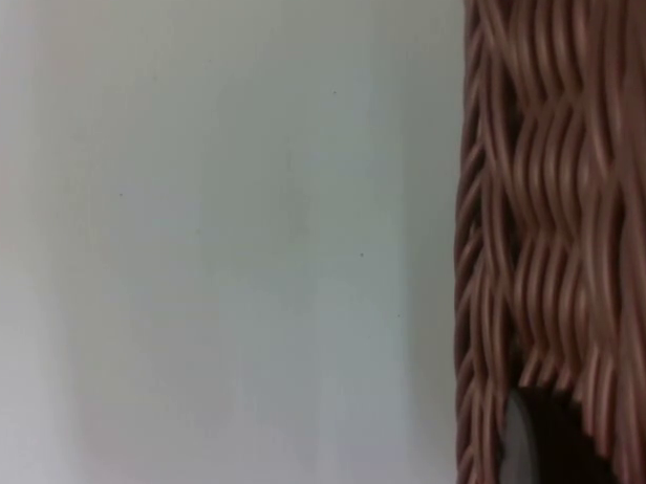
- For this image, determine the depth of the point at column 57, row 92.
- 0.213 m
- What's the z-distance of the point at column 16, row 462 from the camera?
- 0.215 m
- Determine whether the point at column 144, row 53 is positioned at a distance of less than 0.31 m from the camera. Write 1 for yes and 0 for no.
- 1
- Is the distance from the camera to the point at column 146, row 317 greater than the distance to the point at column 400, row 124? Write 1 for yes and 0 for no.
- 0
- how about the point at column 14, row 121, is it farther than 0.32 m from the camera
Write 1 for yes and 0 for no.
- 0
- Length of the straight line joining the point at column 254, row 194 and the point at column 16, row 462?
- 0.123 m
